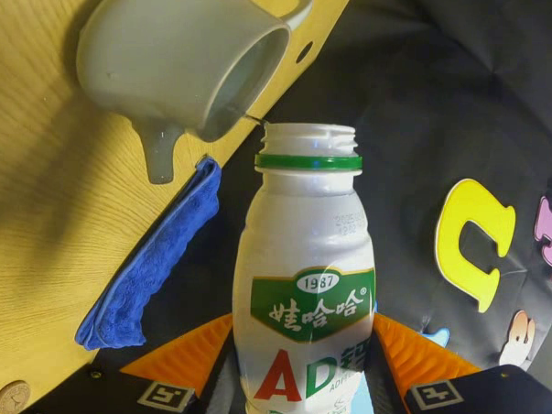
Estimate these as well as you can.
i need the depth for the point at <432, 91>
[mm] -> 563
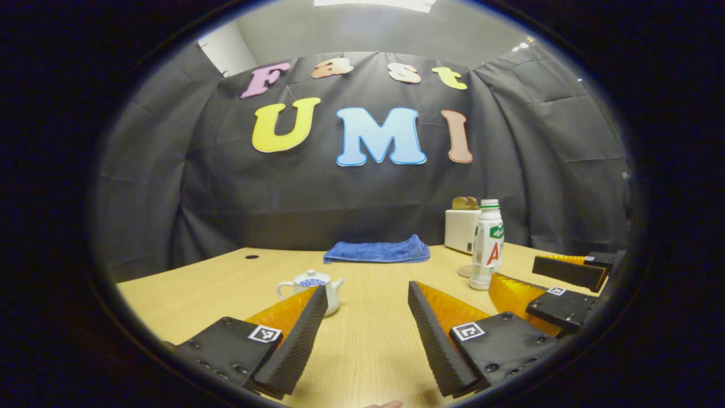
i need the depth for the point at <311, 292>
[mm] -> 118
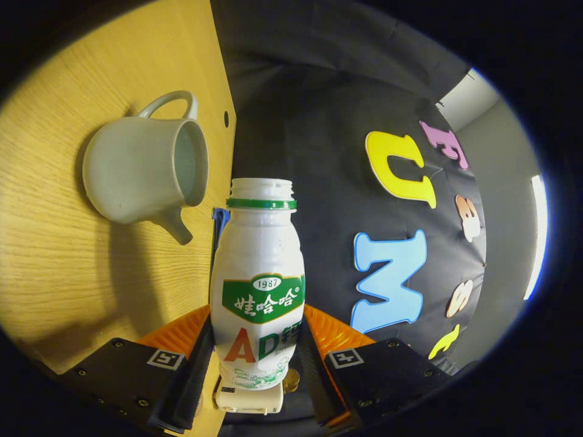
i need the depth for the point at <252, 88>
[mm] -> 577
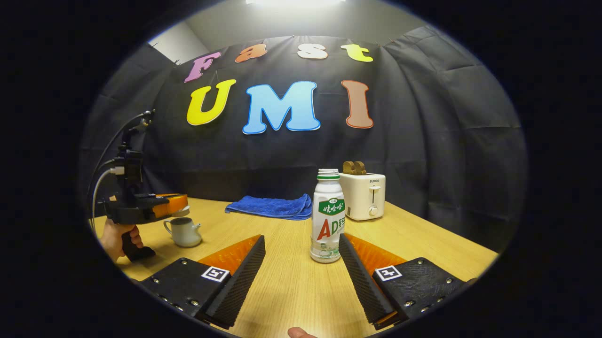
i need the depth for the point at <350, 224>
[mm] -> 413
